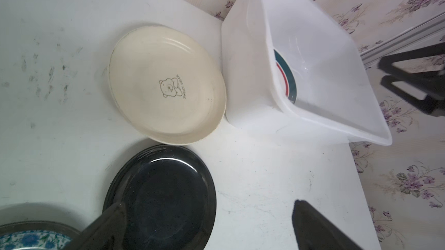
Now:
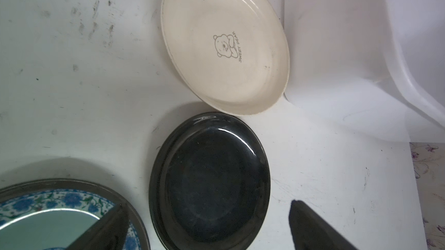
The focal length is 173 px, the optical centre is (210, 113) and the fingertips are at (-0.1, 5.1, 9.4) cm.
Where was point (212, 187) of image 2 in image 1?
[164, 209]
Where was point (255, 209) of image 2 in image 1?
[202, 223]
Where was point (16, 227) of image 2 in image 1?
out of view
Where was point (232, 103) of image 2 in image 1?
[178, 133]
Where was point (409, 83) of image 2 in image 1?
[288, 109]
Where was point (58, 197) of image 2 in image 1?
[16, 239]
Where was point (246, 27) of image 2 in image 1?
[188, 69]
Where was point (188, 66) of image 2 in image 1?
[136, 109]
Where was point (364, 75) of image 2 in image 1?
[267, 103]
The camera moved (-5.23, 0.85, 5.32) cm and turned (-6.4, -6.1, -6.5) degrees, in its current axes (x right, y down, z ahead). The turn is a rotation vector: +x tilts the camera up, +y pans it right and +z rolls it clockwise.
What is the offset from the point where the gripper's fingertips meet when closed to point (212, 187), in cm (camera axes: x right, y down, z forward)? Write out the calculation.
In image 1: (164, 209)
Lens distortion: small
Corrected for the turn = (164, 209) rotated by (6.4, 6.1, 6.5) degrees = (176, 179)
Parallax in x = 176 - 212 = -36 px
Pixels from centre = 176 - 210 = -34 px
Depth = (focal length × move right - pixels from centre × move ahead) / parallax = (173 × (-5.23) - (-34) × 5.32) / (-36) = (-904.79 - (-180.88)) / (-36) = -723.91 / (-36) = 20.1 cm
Right of the camera ≈ 0.2 cm
Down from the camera ≈ 8.1 cm
From the fingertips = (right, down, depth) - fingertips = (0.2, 8.1, 20.1) - (-0.1, 5.1, 9.4) = (0.3, 3.0, 10.7) cm
Between the fingers? no
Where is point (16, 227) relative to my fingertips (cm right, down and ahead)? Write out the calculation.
In image 1: out of view, so can't triangulate
Depth by eye ≈ 12.5 cm
Right of the camera ≈ -14.1 cm
Down from the camera ≈ 7.8 cm
From the fingertips = (right, down, depth) - fingertips = (-14.1, 7.8, 12.5) - (-0.1, 5.1, 9.4) = (-14.0, 2.7, 3.1) cm
Between the fingers? no
